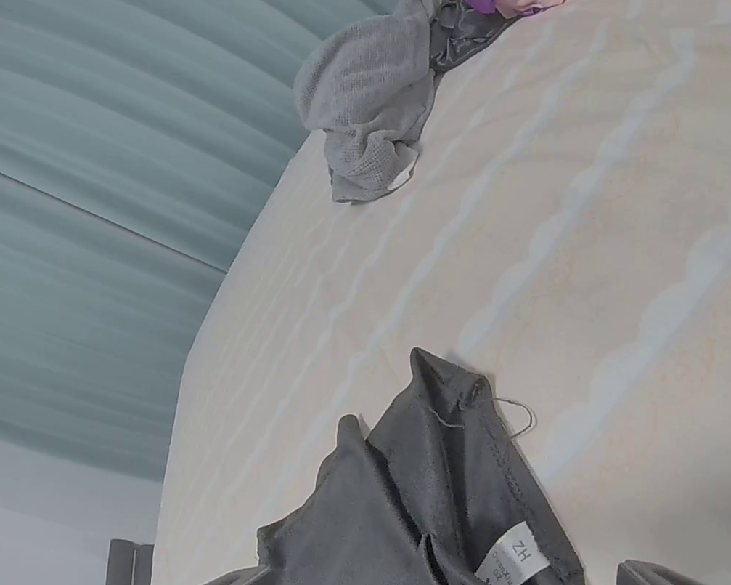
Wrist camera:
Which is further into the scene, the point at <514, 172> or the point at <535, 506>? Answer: point at <514, 172>
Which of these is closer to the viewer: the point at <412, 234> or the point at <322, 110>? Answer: point at <412, 234>
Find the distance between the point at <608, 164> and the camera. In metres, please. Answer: 0.159
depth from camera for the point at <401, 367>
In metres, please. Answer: 0.224
